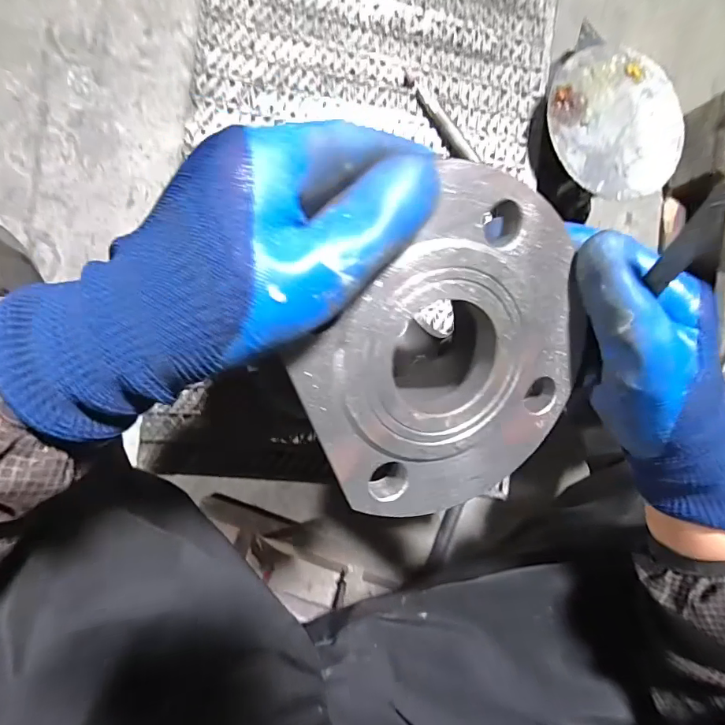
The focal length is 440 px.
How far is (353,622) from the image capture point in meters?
0.375

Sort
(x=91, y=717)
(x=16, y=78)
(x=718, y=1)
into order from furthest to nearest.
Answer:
(x=718, y=1) > (x=16, y=78) > (x=91, y=717)

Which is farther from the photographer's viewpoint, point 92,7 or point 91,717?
point 92,7

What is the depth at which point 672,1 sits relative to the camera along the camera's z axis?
73.1 centimetres

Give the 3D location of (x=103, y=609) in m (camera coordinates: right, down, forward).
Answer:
(-0.153, 0.146, 0.261)

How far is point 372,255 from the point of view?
0.145 meters

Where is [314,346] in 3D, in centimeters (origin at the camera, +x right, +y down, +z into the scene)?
(-1.9, -0.6, 17.5)

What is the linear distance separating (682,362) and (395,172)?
0.485 ft

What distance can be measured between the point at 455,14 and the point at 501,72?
8.0cm

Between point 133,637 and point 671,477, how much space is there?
12.58 inches

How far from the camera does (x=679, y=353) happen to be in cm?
19.0

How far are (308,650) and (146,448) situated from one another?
23.6cm

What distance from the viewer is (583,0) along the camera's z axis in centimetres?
72.4

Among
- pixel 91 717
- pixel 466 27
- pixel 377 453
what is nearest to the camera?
pixel 377 453

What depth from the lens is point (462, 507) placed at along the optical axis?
0.695 meters

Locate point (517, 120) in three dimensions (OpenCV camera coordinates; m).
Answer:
(0.177, -0.278, 0.506)

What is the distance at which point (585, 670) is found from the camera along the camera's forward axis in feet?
1.003

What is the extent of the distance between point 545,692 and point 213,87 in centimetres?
60.2

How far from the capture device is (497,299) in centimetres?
19.3

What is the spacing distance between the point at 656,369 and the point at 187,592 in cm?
32.5

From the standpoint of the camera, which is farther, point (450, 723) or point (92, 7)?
point (92, 7)

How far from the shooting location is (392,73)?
483 mm
